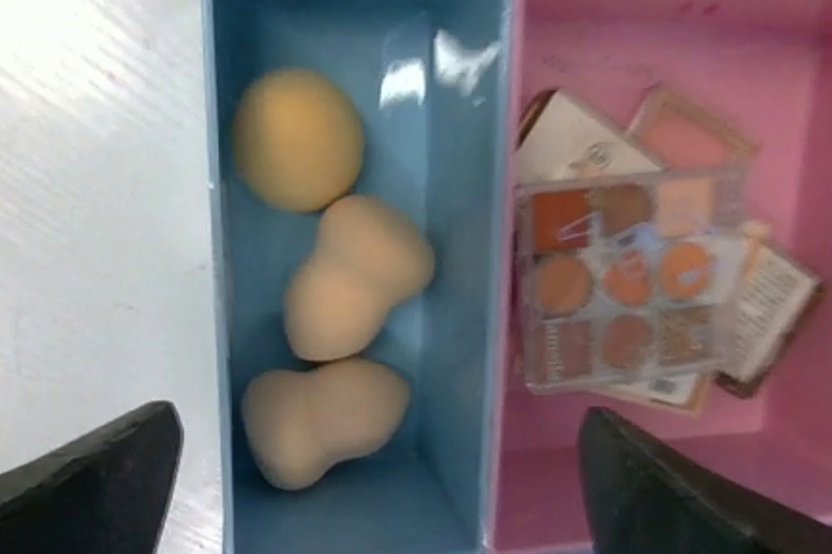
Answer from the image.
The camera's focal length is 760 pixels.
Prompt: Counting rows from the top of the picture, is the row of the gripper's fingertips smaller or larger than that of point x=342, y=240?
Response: The row number is larger for the gripper's fingertips.

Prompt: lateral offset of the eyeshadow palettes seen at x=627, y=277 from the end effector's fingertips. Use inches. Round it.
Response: The off-center distance of the eyeshadow palettes seen at x=627, y=277 from the gripper centerline is 3in to the right.

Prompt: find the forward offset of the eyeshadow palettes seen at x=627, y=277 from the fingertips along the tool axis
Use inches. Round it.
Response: The axial distance from the jaws to the eyeshadow palettes seen at x=627, y=277 is 3in.

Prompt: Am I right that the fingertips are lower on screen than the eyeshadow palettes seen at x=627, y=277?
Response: Yes.

